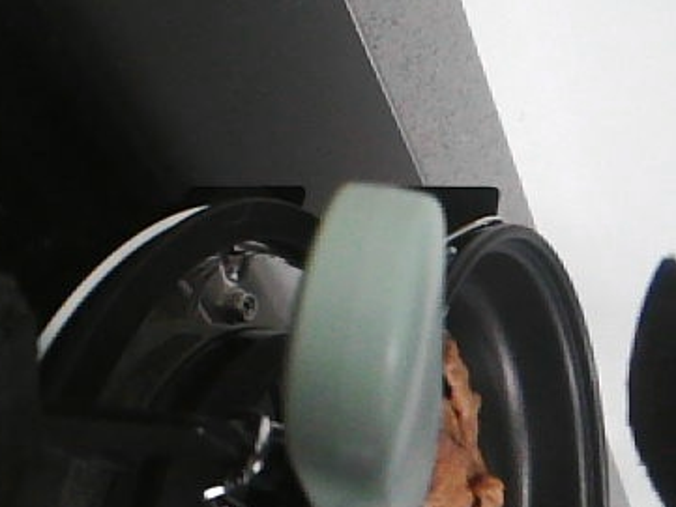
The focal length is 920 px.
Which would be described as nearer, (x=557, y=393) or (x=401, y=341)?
(x=401, y=341)

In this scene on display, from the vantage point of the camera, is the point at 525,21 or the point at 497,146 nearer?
the point at 525,21

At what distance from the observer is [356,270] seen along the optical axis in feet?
0.29

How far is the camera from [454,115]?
0.42 meters

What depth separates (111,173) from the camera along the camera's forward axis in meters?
0.22

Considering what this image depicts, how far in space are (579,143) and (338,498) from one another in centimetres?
39.5

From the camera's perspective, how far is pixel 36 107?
19.8cm

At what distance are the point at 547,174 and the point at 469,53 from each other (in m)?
0.10

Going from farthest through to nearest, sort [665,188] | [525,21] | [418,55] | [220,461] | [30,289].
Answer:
[665,188]
[525,21]
[418,55]
[30,289]
[220,461]

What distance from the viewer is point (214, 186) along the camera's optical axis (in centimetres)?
25.4

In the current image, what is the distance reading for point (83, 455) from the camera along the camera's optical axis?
0.18 m

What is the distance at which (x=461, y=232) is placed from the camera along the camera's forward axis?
20.9cm

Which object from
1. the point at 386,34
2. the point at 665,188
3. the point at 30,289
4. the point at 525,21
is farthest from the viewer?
the point at 665,188

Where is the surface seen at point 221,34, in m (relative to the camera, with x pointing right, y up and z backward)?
(-0.033, 0.062, -0.255)

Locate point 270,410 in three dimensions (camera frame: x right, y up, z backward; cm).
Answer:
(-1.3, -3.0, -18.1)

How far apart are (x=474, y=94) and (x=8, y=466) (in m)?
0.37

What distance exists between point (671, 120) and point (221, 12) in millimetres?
265

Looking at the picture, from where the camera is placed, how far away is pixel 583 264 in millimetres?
549

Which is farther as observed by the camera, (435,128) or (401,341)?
(435,128)

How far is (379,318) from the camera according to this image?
88 millimetres

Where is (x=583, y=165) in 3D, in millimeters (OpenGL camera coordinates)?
(130, 46, -482)

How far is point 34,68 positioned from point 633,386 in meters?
0.14

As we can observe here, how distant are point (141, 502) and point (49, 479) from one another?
1.9cm
